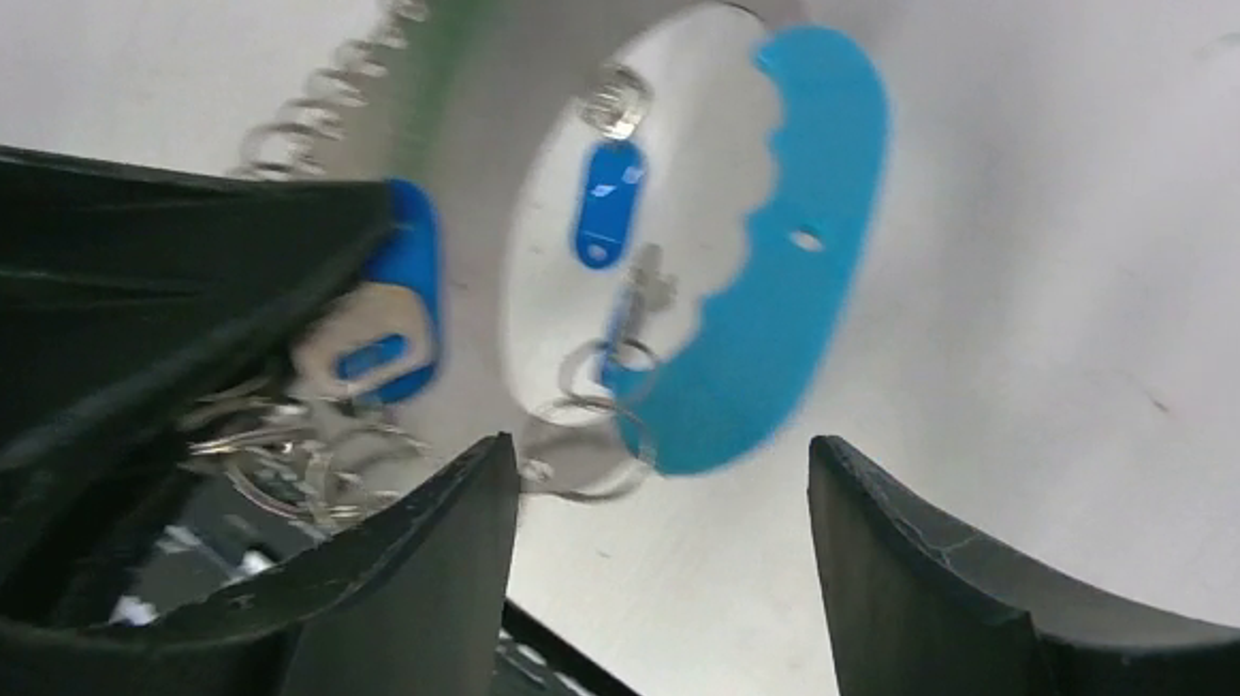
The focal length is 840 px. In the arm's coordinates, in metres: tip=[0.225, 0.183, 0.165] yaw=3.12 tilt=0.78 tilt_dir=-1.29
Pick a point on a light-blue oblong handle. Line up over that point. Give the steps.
Light-blue oblong handle: at (741, 376)
Spot straight below the gripper: (672, 442)
Gap right in the image ≈ 0.011 m
Gap up in the image ≈ 0.011 m
Image right, in the arm's axes = (cos(yaw), sin(yaw)) = (cos(3.12), sin(3.12)) = (-1.000, 0.022)
Image up, in the arm's axes = (-sin(yaw), cos(yaw)) = (-0.022, -1.000)
Move = gap right · image right + gap up · image up = 0.011 · (-1.000, 0.022) + 0.011 · (-0.022, -1.000) = (-0.011, -0.011) m
Target = tip + move = (0.225, 0.183) + (-0.011, -0.011) = (0.214, 0.172) m
Length of the move = √((-0.011)² + (-0.011)²) = 0.016 m
Lined up before moving (within 0.02 m)? 0.016 < 0.02, so yes
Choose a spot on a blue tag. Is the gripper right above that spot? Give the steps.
Blue tag: at (617, 167)
Spot straight below the gripper: (672, 442)
Gap right in the image ≈ -0.063 m
Gap up in the image ≈ 0.062 m
Image right, in the arm's axes = (cos(yaw), sin(yaw)) = (cos(3.12), sin(3.12)) = (-1.000, 0.022)
Image up, in the arm's axes = (-sin(yaw), cos(yaw)) = (-0.022, -1.000)
Move = gap right · image right + gap up · image up = -0.063 · (-1.000, 0.022) + 0.062 · (-0.022, -1.000) = (0.062, -0.063) m
Target = tip + move = (0.225, 0.183) + (0.062, -0.063) = (0.287, 0.120) m
Length of the move = √(0.062² + (-0.063)²) = 0.088 m
Lined up (within 0.02 m)? 0.088 ≥ 0.02, so no
